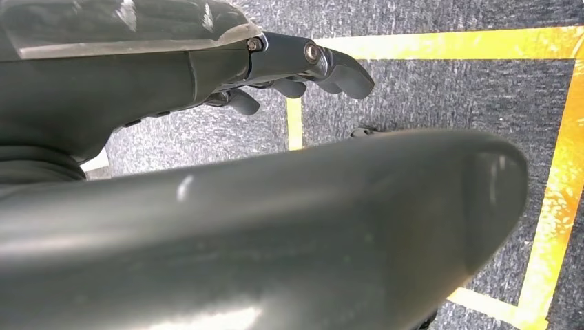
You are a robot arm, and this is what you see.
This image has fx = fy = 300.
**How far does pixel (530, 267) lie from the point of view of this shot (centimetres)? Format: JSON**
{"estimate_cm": 55.5}

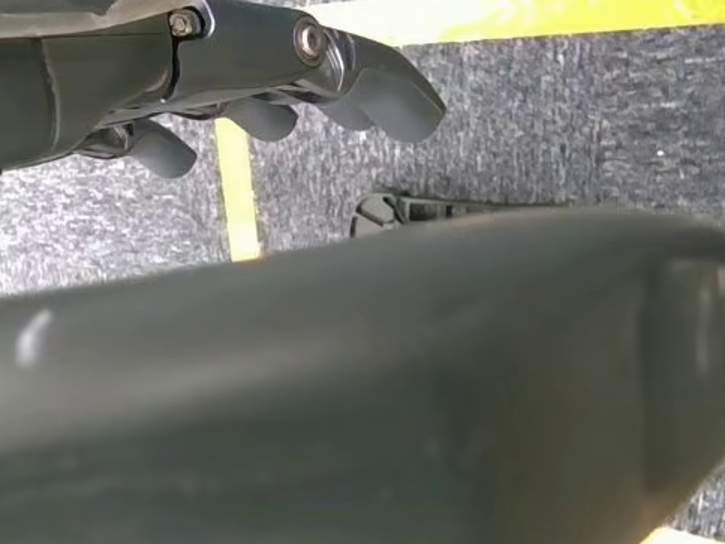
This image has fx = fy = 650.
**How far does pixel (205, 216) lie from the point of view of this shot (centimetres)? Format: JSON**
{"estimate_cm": 81.3}

